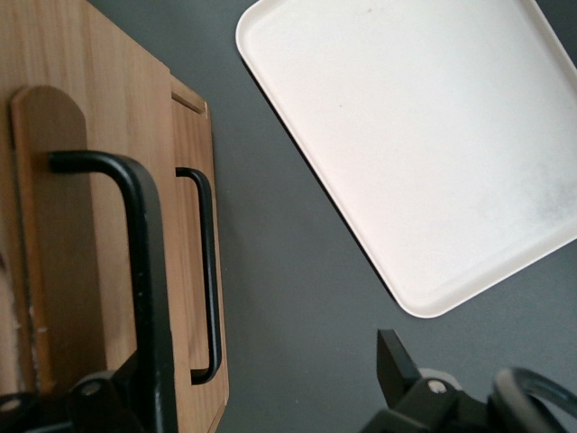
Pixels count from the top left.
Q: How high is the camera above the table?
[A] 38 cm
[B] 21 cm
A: [A] 38 cm
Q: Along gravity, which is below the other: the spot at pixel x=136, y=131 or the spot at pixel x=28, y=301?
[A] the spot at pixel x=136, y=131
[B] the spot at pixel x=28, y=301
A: [A] the spot at pixel x=136, y=131
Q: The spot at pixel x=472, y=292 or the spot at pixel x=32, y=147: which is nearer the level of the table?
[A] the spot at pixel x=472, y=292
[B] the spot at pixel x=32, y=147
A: [A] the spot at pixel x=472, y=292
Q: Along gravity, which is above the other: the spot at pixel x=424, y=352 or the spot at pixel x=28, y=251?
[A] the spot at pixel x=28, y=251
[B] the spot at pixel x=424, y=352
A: [A] the spot at pixel x=28, y=251
